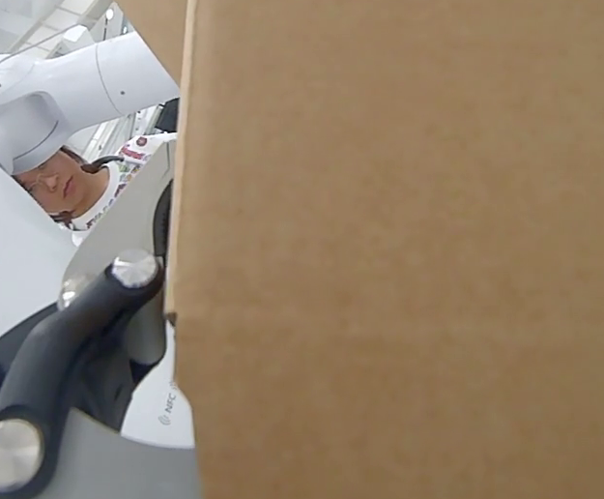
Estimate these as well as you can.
1. How far into the scene is point 536,188, counting from the camera?
Maybe 7.6 centimetres.
2. Give me the range from the camera to point 436,229.
That's 7.0 centimetres.
3. For the log: distance between point 436,229 and point 595,221?
roughly 2.5 centimetres
4. Work out how far point 41,294 is from the camera's viewpoint.
I'd estimate 38.0 centimetres.
5. How far away from the viewer does point 595,221 sit?
Close to 7.6 centimetres.
6. Please report the distance between the lens and point 489,163.
Its depth is about 7.5 centimetres.
